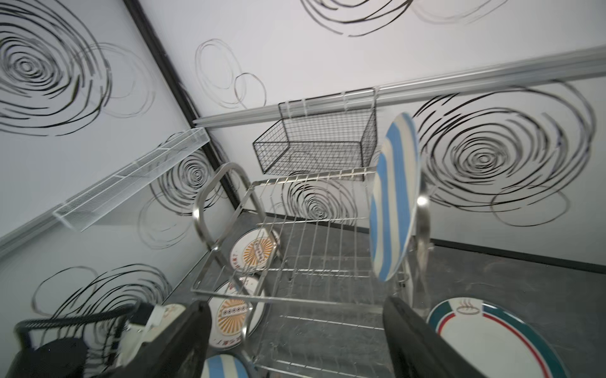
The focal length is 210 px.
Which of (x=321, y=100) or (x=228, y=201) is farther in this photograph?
(x=228, y=201)

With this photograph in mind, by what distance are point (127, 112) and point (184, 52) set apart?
257mm

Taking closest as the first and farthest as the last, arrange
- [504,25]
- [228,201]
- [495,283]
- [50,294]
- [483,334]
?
[504,25]
[483,334]
[495,283]
[50,294]
[228,201]

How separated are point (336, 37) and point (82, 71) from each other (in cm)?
67.8

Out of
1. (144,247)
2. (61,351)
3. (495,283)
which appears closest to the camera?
(61,351)

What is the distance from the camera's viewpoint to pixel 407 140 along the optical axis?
0.778 ft

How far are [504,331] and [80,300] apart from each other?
1.036 meters

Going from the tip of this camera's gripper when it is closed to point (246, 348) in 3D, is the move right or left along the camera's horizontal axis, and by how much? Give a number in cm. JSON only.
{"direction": "left", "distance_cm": 9.6}

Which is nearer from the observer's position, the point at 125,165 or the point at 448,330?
the point at 448,330

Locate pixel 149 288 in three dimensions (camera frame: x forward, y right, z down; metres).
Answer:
(0.743, -0.514, 0.331)

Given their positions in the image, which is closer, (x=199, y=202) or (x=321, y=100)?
(x=199, y=202)

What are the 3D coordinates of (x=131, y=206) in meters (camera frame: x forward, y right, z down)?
(0.686, -0.535, 0.058)

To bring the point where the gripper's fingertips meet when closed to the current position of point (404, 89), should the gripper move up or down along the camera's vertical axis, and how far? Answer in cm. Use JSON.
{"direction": "up", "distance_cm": 24.6}

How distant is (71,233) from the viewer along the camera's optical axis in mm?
570

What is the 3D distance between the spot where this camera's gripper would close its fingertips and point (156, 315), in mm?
405

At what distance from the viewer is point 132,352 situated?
341 millimetres

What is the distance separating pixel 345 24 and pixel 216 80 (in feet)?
1.484

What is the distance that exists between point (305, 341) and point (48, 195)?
2.380 feet

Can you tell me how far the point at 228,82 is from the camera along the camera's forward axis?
685mm

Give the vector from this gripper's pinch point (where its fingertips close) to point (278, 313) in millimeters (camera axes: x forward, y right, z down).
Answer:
(483, -48, 272)

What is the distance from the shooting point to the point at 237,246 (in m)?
0.803

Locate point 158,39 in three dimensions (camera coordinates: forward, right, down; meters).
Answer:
(0.711, -0.464, -0.469)

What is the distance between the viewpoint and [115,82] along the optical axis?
2.079 feet

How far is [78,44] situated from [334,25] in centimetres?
67.3

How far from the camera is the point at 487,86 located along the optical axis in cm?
37.9

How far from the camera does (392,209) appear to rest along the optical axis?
26.5 centimetres

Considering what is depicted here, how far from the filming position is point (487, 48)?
37.2 cm
